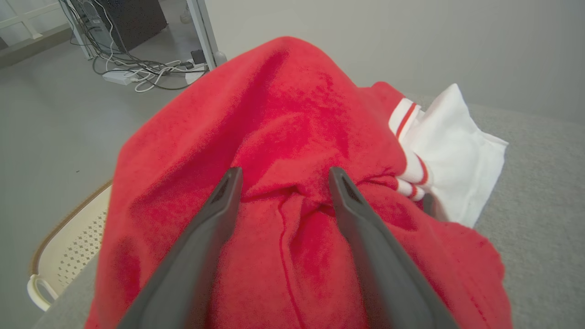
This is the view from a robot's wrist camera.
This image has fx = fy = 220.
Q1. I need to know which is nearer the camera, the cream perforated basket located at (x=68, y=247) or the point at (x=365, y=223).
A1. The point at (x=365, y=223).

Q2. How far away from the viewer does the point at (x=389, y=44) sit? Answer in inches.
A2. 19 inches.

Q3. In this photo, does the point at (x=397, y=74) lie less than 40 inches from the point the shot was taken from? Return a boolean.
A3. True

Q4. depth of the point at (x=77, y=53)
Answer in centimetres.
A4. 158 centimetres.

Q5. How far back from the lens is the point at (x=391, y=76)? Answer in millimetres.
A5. 519 millimetres.

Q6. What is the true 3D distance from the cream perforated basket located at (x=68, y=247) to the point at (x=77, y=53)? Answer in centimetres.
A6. 189 centimetres.

